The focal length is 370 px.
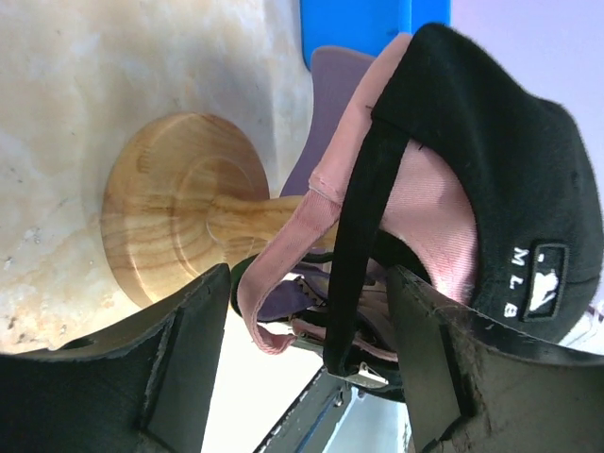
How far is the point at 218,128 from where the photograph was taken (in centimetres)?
27.0

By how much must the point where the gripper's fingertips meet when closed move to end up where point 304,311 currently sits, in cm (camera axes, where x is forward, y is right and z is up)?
(2.9, -0.2, -2.2)

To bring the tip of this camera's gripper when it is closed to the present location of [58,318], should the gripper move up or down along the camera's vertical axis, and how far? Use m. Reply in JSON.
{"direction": "down", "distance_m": 0.030}

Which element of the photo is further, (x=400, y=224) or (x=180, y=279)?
(x=180, y=279)

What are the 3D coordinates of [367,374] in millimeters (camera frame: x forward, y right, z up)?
(154, 25, -62)

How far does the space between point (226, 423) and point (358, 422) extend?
402mm

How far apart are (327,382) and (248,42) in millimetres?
446

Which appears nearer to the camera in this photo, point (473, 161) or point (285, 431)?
point (473, 161)

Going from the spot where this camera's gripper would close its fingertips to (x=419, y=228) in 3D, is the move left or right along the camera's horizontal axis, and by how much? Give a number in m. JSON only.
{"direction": "right", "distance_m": 0.041}

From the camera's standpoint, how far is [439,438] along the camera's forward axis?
0.297ft

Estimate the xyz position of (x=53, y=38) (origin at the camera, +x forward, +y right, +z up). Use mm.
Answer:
(186, -130, 96)

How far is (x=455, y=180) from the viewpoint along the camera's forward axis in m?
0.135

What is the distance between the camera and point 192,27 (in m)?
0.270

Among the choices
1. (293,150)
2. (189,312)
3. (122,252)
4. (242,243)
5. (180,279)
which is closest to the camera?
(189,312)

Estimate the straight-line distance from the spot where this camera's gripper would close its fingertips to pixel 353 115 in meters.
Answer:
0.068

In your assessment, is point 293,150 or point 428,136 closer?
point 428,136

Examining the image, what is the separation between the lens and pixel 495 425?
65 mm

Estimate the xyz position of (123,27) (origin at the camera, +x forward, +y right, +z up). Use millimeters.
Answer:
(220, -111, 120)

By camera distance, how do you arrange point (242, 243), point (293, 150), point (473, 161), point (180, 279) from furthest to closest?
1. point (293, 150)
2. point (242, 243)
3. point (180, 279)
4. point (473, 161)

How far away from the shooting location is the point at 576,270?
0.139 m

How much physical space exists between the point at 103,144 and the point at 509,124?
0.210 meters

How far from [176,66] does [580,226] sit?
0.839 feet

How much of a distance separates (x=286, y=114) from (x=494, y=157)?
0.288 meters

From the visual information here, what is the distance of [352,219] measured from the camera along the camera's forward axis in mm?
143

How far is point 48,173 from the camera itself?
0.188 m

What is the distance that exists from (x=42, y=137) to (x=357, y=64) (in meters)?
0.174

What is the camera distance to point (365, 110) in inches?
5.94
